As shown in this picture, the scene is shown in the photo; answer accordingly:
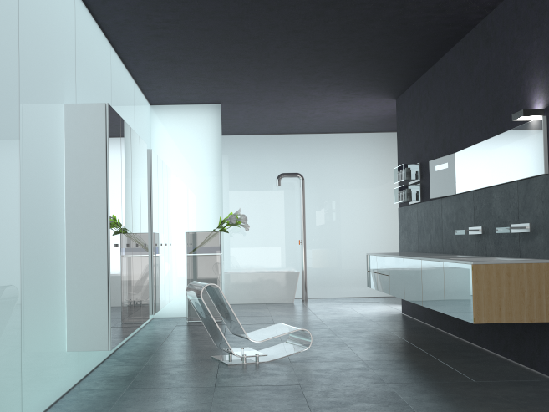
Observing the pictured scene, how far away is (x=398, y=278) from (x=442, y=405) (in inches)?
163

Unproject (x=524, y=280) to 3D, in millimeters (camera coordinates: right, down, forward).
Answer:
(2239, 669, 6739)

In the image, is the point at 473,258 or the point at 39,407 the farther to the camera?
the point at 473,258

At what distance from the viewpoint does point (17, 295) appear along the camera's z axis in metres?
5.09

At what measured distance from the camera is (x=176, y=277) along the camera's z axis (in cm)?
1299

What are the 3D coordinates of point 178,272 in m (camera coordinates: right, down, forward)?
(-1.70, 1.18, 12.99)

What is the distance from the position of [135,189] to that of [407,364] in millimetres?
3499

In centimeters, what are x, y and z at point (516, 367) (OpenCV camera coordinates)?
(241, 161, 747)

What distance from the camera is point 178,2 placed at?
7655 millimetres

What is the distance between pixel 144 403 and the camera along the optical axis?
5.99 meters

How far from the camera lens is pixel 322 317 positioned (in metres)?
12.7

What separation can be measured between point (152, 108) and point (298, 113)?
2940 mm

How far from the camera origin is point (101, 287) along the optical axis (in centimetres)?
653

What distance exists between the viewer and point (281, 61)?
10.3 meters

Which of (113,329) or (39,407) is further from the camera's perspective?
(113,329)

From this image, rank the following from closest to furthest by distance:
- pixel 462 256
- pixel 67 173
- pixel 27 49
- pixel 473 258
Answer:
pixel 27 49, pixel 67 173, pixel 473 258, pixel 462 256

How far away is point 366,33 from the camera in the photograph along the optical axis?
29.5 feet

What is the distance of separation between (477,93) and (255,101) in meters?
5.10

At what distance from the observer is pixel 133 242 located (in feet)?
26.2

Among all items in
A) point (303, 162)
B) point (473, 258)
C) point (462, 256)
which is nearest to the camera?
point (473, 258)

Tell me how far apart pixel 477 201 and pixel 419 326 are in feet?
9.66

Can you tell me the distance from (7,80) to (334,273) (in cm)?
1263

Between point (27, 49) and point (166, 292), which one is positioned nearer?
point (27, 49)
